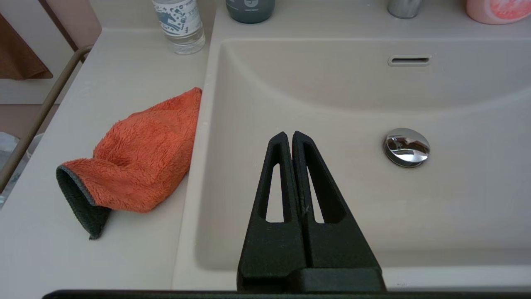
<question>need width of the chrome drain plug
Answer in centimetres.</question>
<answer>6.7</answer>
<question>Distance between the sink basin and the chrome drain plug please
Answer in centimetres.</question>
<answer>15.4</answer>
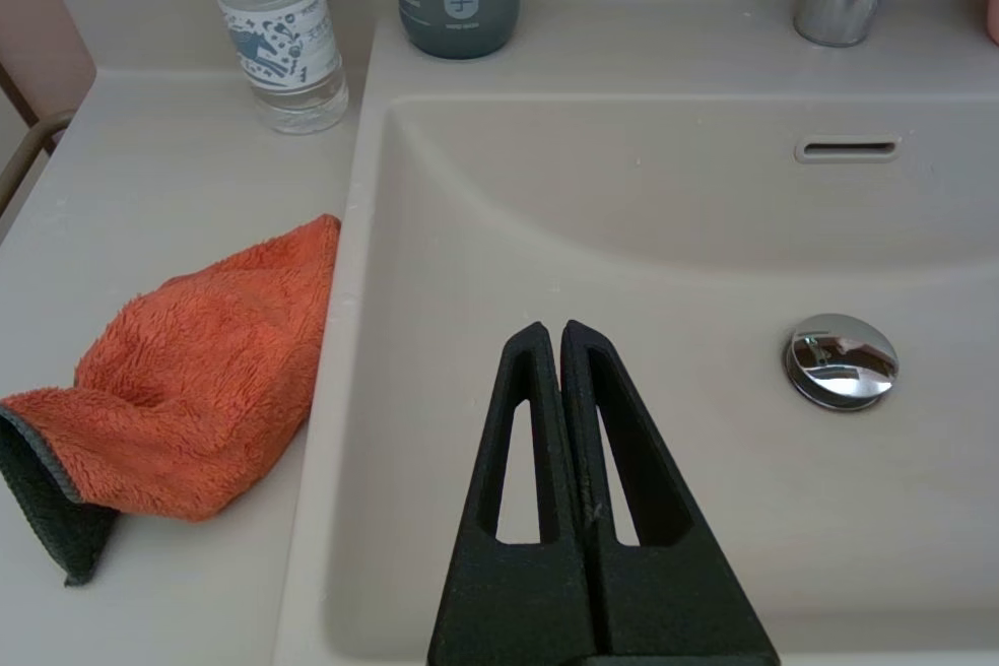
<question>Distance between the chrome drain plug and the beige counter please
Answer in centimetres.</question>
<answer>54.1</answer>
